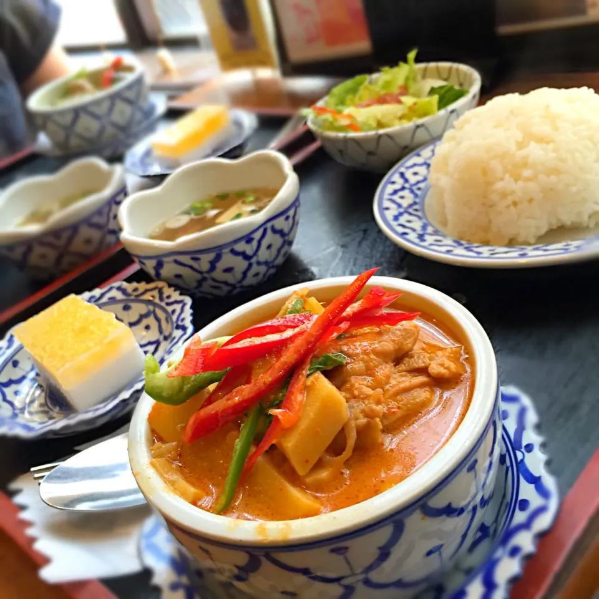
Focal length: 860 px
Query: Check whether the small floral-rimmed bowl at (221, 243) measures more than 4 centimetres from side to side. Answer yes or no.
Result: Yes
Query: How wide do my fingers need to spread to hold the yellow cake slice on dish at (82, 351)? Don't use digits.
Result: Four centimetres
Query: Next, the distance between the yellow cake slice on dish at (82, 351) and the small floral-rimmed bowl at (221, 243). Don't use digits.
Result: Eight centimetres
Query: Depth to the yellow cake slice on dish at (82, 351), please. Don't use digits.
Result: Forty centimetres
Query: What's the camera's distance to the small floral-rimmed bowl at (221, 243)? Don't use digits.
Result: Forty-two centimetres
